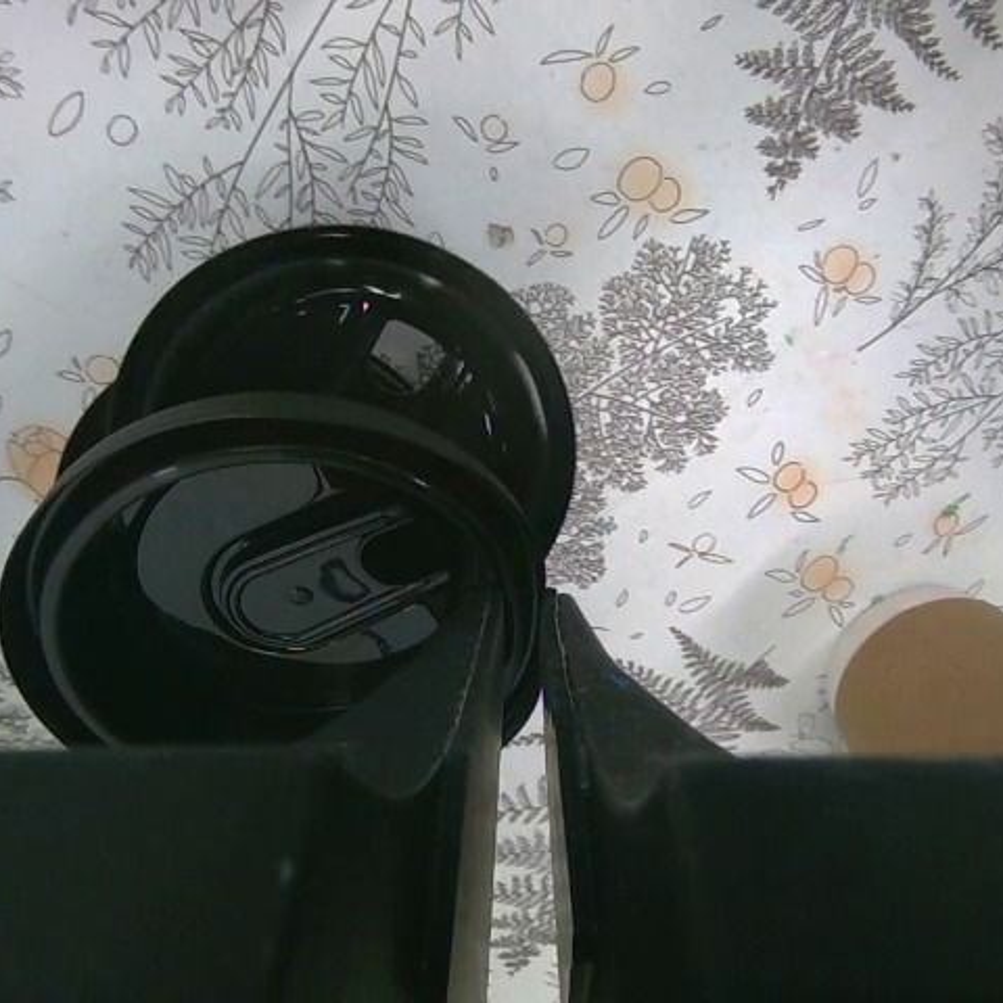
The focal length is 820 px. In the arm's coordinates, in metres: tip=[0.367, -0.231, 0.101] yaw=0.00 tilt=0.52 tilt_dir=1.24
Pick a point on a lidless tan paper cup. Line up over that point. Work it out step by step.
Lidless tan paper cup: pixel (935, 673)
Going straight down, the gripper lands at: (523, 608)
Offset right in the picture ~ 0.124 m
Offset up in the picture ~ -0.056 m
Picture right, in the arm's axes = (cos(yaw), sin(yaw)) = (cos(0.00), sin(0.00)) = (1.000, 0.000)
Picture up, in the arm's axes = (-sin(yaw), cos(yaw)) = (0.000, 1.000)
Move = offset right * picture right + offset up * picture up = 0.124 * (1.000, 0.000) + (-0.056) * (0.000, 1.000) = (0.124, -0.056) m
New position = tip + move = (0.367, -0.231) + (0.124, -0.056) = (0.491, -0.287) m
Length of the move = sqrt(0.124**2 + (-0.056)**2) = 0.136 m
Lined up already (within 0.02 m)? 0.136 >= 0.02, so no
